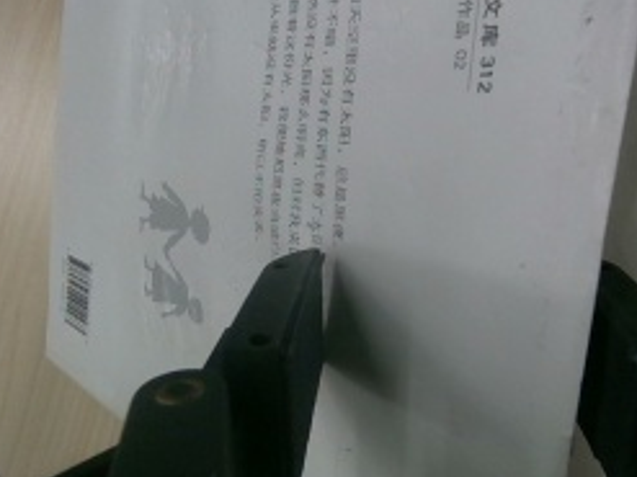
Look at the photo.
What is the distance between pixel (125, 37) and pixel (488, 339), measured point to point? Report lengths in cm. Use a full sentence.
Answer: Pixel (125, 37) and pixel (488, 339) sit about 16.8 centimeters from each other.
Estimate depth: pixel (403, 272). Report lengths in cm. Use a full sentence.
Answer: Pixel (403, 272) has a depth from the camera of 9.6 centimeters.
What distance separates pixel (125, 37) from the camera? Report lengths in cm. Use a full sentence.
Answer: Pixel (125, 37) is at a depth of 19.9 centimeters.
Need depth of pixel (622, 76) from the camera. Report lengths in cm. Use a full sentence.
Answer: From the look of it, pixel (622, 76) is 6.9 centimeters from the camera.
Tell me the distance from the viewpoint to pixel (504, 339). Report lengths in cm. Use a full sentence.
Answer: The camera is separated from pixel (504, 339) by 8.2 centimeters.
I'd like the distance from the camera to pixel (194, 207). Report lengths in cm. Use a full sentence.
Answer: Pixel (194, 207) appears at a camera distance of 17.2 centimeters.
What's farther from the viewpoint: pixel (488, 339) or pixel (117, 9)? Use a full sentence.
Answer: Measured from the camera, the farther of pixel (488, 339) and pixel (117, 9) is pixel (117, 9).
